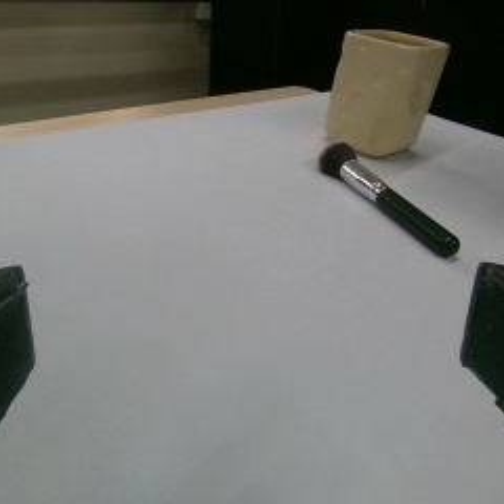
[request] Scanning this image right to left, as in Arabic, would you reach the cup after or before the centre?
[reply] before
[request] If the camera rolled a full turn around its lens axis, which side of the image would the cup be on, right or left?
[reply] right
